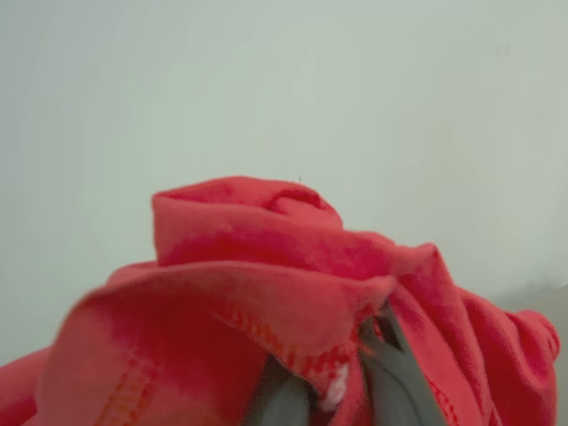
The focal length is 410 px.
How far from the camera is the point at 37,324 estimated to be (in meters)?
0.45

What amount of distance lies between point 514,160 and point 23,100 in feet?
2.94

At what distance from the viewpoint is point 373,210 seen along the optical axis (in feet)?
2.27

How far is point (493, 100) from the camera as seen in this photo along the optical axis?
77.5cm

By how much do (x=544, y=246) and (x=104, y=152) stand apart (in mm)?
1163

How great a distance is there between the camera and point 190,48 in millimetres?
467

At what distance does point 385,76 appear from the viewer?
622 millimetres

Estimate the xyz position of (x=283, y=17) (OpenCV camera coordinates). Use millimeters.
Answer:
(0, -232, 514)

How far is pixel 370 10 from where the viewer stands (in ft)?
1.89

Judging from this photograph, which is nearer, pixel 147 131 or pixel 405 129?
pixel 147 131

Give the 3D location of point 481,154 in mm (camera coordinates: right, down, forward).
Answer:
(401, -121, 809)

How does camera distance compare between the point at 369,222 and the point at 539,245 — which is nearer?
the point at 369,222

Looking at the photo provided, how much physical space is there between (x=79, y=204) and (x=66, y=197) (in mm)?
14

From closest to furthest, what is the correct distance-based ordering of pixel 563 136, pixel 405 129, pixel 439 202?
pixel 405 129 < pixel 439 202 < pixel 563 136

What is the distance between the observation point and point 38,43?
0.40m

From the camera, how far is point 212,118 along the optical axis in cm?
50.1

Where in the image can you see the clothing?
(245,273)

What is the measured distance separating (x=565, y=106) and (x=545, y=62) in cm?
17.2
